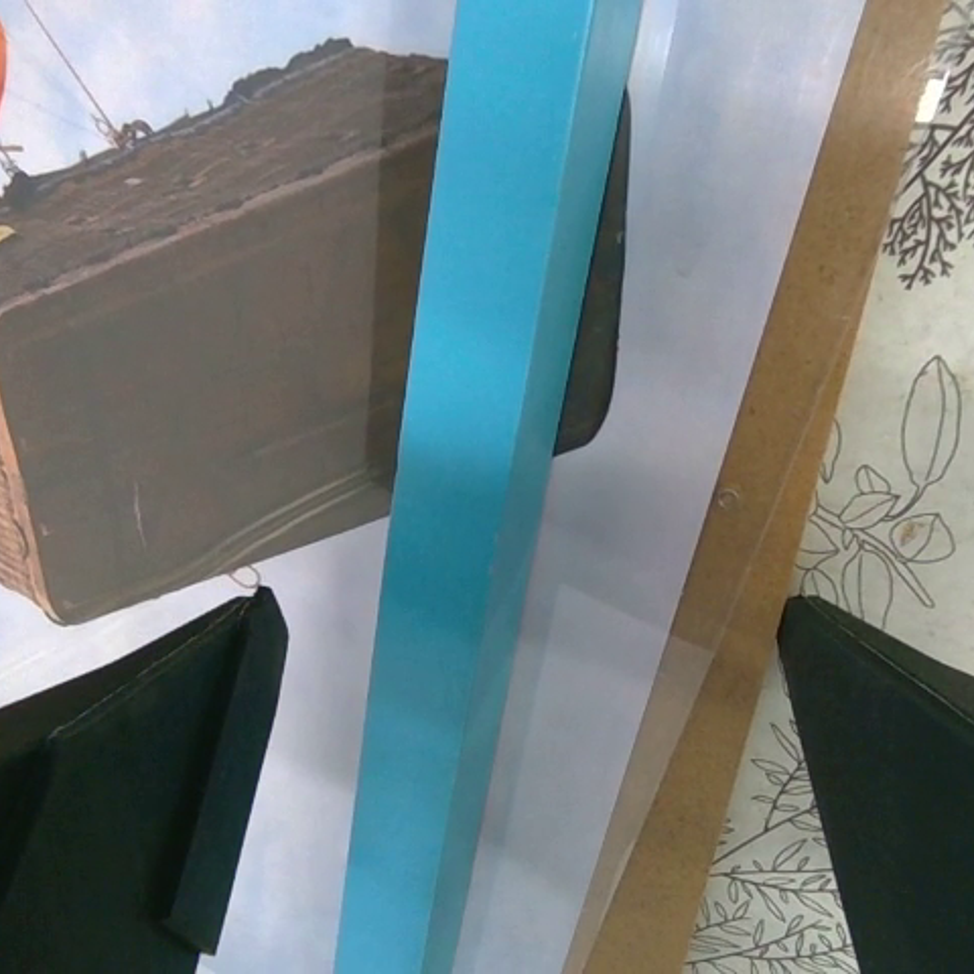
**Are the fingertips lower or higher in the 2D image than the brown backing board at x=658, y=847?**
higher

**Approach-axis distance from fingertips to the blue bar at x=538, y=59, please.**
3.4 centimetres

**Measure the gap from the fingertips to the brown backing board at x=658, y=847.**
6.3 centimetres

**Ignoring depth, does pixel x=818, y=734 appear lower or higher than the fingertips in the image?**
lower

